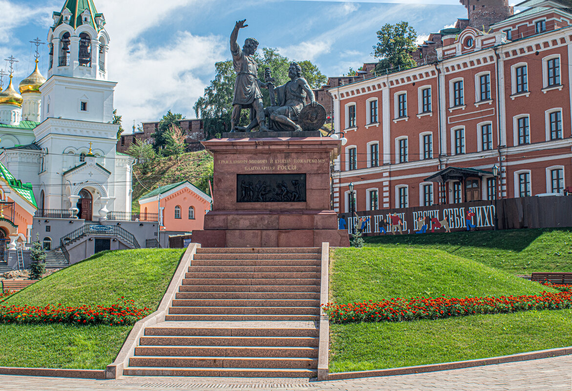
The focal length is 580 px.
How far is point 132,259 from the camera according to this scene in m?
16.8

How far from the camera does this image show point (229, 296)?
1390 cm

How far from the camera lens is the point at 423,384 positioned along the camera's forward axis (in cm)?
892

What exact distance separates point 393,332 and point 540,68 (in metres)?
32.4

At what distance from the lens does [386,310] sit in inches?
481

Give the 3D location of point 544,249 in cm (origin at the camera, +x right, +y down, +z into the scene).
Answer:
(1161, 244, 2611)

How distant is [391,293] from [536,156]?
2835 cm

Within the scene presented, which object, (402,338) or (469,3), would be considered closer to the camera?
(469,3)

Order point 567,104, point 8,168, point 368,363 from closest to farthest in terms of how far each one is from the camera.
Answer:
point 368,363
point 567,104
point 8,168

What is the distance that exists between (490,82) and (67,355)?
36.9 metres

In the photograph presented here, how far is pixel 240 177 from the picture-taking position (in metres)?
18.8

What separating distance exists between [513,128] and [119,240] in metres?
31.4

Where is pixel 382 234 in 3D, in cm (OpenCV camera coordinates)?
(635, 253, 3812)

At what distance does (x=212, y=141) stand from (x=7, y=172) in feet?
126

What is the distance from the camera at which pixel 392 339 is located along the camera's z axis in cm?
1109

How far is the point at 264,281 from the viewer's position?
14.4 metres

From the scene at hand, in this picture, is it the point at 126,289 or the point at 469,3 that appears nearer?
the point at 469,3

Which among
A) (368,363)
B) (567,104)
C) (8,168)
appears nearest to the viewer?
(368,363)

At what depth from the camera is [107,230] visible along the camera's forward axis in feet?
157

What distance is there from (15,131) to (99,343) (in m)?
65.8

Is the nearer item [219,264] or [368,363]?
[368,363]

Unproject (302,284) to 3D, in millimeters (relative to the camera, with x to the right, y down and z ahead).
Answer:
(397, 2188, 14297)

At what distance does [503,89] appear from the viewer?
3991 cm
